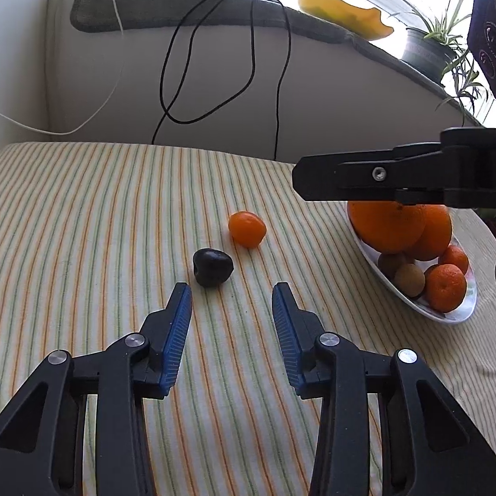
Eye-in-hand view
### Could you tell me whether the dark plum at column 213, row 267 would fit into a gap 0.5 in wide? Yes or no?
No.

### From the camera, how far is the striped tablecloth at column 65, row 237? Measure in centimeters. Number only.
16.5

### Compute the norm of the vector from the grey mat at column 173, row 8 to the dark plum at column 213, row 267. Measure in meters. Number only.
0.350

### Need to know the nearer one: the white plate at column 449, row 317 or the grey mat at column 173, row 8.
white plate

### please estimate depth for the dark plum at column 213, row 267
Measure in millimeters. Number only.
161

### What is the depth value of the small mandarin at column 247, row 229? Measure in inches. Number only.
7.5

